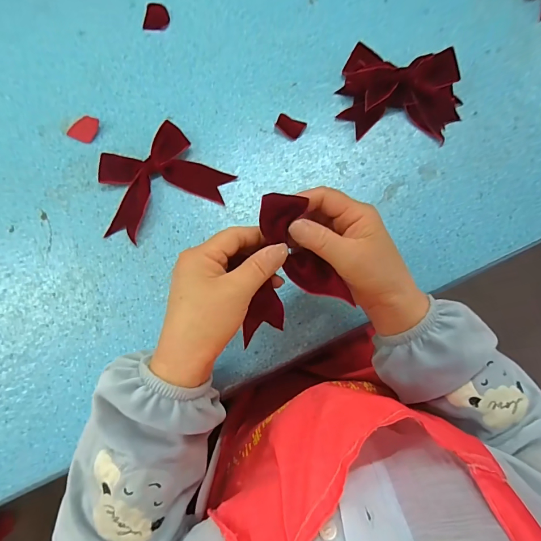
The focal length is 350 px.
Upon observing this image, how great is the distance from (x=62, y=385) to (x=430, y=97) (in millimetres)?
524

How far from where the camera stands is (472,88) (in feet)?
1.43

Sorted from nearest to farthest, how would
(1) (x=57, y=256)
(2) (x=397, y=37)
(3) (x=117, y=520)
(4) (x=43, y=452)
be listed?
1. (3) (x=117, y=520)
2. (4) (x=43, y=452)
3. (1) (x=57, y=256)
4. (2) (x=397, y=37)

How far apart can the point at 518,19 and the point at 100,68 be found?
545mm

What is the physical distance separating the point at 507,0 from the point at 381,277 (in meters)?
0.46

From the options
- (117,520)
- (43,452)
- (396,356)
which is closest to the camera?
(117,520)

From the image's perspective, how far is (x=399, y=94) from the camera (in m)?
0.42

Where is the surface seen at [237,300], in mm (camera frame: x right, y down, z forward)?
(-23, 21, 250)

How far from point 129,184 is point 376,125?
0.30 meters

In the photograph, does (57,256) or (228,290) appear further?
(57,256)

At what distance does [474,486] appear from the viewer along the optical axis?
8.19 inches

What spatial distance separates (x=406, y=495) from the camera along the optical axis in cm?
21.6

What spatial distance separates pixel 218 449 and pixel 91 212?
12.63 inches

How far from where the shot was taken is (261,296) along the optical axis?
296mm

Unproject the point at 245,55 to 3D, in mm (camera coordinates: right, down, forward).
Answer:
(-32, -276, 451)

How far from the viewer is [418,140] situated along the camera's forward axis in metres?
0.42

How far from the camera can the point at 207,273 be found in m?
0.26

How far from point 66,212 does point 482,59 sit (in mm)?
545

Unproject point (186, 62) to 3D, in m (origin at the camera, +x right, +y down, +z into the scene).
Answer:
(-0.108, -0.268, 0.451)

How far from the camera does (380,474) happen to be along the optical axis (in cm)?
23.5

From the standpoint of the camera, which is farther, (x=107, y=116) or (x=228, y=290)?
(x=107, y=116)

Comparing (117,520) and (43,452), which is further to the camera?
(43,452)

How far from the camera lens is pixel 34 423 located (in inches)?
14.15
